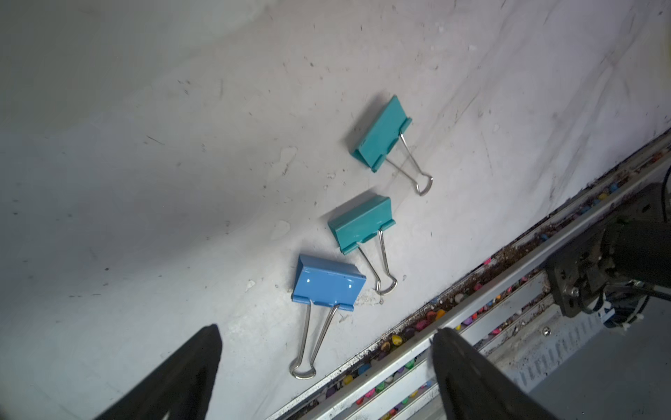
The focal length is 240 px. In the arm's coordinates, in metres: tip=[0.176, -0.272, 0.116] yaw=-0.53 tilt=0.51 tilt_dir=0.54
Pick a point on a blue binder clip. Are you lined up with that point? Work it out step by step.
Blue binder clip: pixel (328, 281)
Where the gripper would land: (303, 278)
Offset right in the image ≈ 0.019 m
Offset up in the image ≈ -0.004 m
Image right, in the arm's axes = (cos(yaw), sin(yaw)) = (cos(-0.53), sin(-0.53)) = (0.863, -0.506)
Image up, in the arm's axes = (-sin(yaw), cos(yaw)) = (0.506, 0.863)
Move = offset right · image right + offset up · image up = 0.019 · (0.863, -0.506) + (-0.004) · (0.506, 0.863) = (0.014, -0.013) m
Goal = tip + move = (0.176, -0.272) + (0.014, -0.013) = (0.190, -0.285) m
Distance to move = √(0.014² + (-0.013)²) = 0.019 m
Lined up (within 0.02 m)? 0.019 < 0.02, so yes
